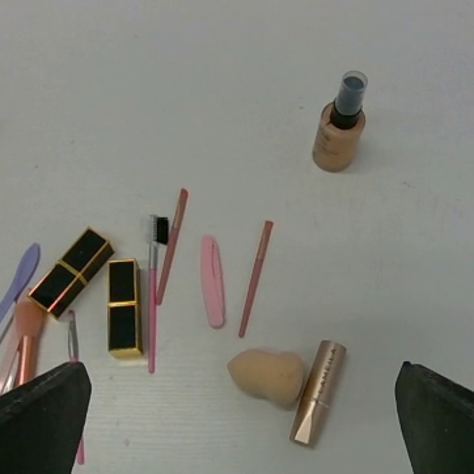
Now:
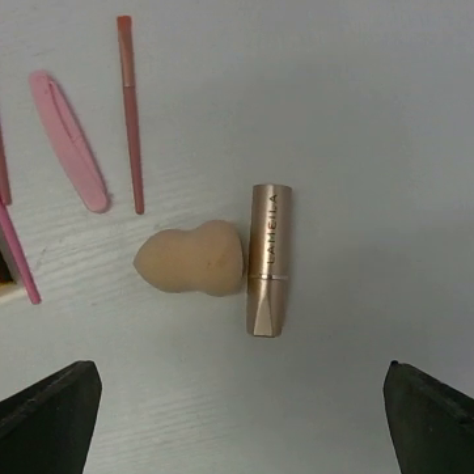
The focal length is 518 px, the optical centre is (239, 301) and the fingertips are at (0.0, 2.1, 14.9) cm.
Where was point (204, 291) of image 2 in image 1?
[270, 401]
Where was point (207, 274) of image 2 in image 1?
[278, 382]
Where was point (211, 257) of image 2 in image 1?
[284, 371]
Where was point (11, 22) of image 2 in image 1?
[202, 206]
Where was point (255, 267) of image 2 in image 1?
[309, 393]
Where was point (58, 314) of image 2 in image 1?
[161, 385]
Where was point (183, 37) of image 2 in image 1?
[302, 242]
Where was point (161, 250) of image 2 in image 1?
[250, 360]
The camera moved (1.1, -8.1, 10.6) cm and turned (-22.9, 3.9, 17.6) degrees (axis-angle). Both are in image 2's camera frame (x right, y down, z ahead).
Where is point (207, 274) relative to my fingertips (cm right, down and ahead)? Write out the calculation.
In image 1: (278, 382)
Lens distortion: small
Without the rotation = (278, 382) rotated by (22.9, -3.9, -17.6) degrees = (234, 164)
Shift in y = 164 − 274 = -110 px
Pixels from centre = 164 − 301 = -137 px
Depth = (focal length × move down − pixels from centre × move ahead) ÷ shift = (518 × (-8.1) − (-137) × 10.6) ÷ (-110) = (-4195.8 − (-1452.2)) ÷ (-110) = -2743.6 ÷ (-110) = 24.9 cm
Right of the camera = (x − centre x) × depth ÷ focal length = (207 − 239) × 24.9 ÷ 518 = -1.5 cm
Down from the camera = (y − centre y) × depth ÷ focal length = (274 − 301) × 24.9 ÷ 518 = -1.3 cm
From the fingertips = (right, down, depth) − fingertips = (-1.5, -1.3, 24.9) − (0.0, 2.1, 14.9) = (-1.5, -3.4, 10.0) cm
Would the fingertips close on that exact spot? no
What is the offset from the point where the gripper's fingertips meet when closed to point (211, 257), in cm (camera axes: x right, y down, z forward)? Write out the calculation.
In image 1: (284, 371)
Lens distortion: small
Without the rotation = (284, 371) rotated by (22.9, -3.9, -17.6) degrees = (237, 152)
Shift in y = 152 − 257 = -105 px
Pixels from centre = 152 − 301 = -149 px
Depth = (focal length × move down − pixels from centre × move ahead) ÷ shift = (518 × (-8.1) − (-149) × 10.6) ÷ (-105) = (-4195.8 − (-1579.4)) ÷ (-105) = -2616.4 ÷ (-105) = 24.9 cm
Right of the camera = (x − centre x) × depth ÷ focal length = (211 − 239) × 24.9 ÷ 518 = -1.3 cm
Down from the camera = (y − centre y) × depth ÷ focal length = (257 − 301) × 24.9 ÷ 518 = -2.1 cm
From the fingertips = (right, down, depth) − fingertips = (-1.3, -2.1, 24.9) − (0.0, 2.1, 14.9) = (-1.3, -4.2, 10.0) cm
Would the fingertips close on that exact spot? no
